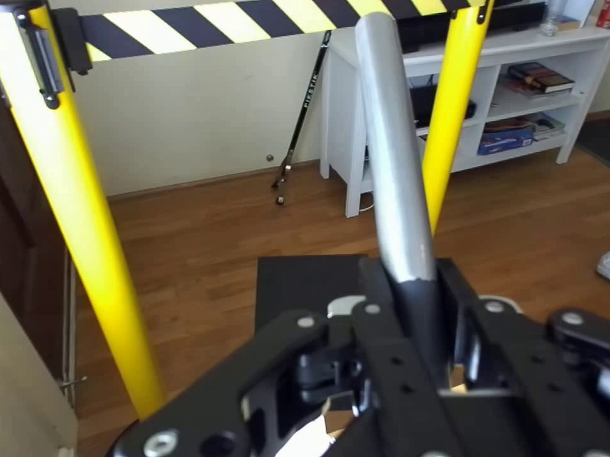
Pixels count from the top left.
[request] the depth at the point at (132, 193)? Report lengths in feet. A rough figure will do.
[reply] 6
[request] Report the depth value at the point at (213, 19). Report lengths in feet. A rough figure will do.
[reply] 2
[request] Find the depth of the point at (271, 231). Report lengths in feet. A rough figure will do.
[reply] 6
[request] Tell me how far into the scene the point at (136, 206) sits, measured from the camera. Report lengths in feet. A rough figure will do.
[reply] 6
[request] Can you see whether the silver-and-dark cylindrical rod at (392, 159) or the point at (555, 158) is farther from the camera?
[reply] point at (555, 158)
